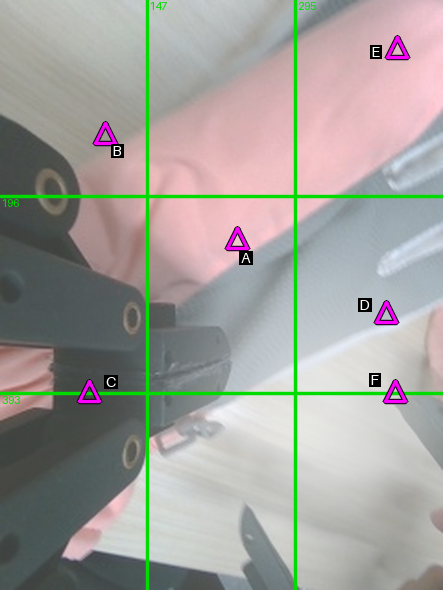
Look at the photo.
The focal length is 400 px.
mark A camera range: 0.129 m
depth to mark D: 0.169 m
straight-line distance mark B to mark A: 0.050 m
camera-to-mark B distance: 0.123 m
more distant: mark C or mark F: mark F
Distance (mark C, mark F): 0.156 m
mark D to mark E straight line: 0.095 m
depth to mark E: 0.129 m
